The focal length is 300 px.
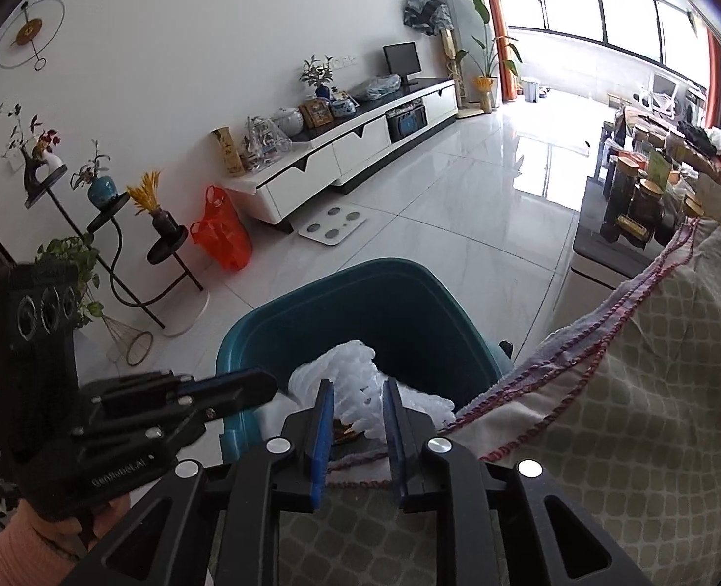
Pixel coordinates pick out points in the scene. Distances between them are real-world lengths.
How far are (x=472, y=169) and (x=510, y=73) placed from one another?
6.284 feet

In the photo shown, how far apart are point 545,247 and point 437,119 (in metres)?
1.513

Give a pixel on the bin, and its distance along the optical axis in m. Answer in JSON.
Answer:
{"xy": [360, 288], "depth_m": 0.278}

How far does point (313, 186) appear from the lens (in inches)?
60.42

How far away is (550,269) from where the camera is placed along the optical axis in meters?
1.028

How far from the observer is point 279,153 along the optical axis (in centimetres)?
144.7

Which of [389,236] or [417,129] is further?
[417,129]

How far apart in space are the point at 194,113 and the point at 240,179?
468mm

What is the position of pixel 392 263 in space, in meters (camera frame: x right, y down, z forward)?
(0.028, -0.026, 0.262)

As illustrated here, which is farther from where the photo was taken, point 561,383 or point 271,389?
point 271,389

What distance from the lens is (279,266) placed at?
1399mm

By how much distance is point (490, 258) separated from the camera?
3.730 ft

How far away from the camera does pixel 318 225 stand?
153.9cm

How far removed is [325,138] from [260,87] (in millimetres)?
532

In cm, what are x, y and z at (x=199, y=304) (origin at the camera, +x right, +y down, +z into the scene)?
(-81.0, 5.0, 136.8)

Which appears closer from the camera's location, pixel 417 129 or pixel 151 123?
pixel 151 123

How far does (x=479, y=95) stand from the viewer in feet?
7.637

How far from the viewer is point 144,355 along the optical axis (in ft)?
4.075
